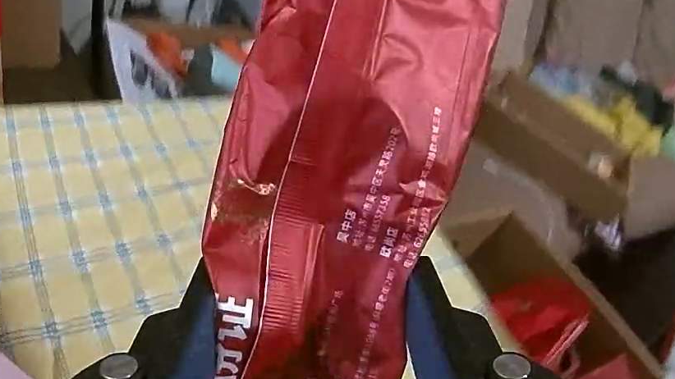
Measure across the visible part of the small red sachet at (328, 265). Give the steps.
Physical size ~ 4.7 cm
Opposite edges: (205, 230), (404, 287)
Size in the image = sqrt((404 - 205)**2 + (287 - 230)**2) = 207 px
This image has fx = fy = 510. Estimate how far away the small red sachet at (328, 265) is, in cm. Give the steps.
Distance from the camera = focal length * physical size / size in the image = 510 * 4.7 / 207 = 11.6 cm
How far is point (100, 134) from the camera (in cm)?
38.9
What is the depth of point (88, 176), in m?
0.349
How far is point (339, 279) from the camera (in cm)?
11.1
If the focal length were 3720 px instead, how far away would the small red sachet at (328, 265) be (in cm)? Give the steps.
Distance from the camera = focal length * physical size / size in the image = 3720 * 4.7 / 207 = 84.5 cm
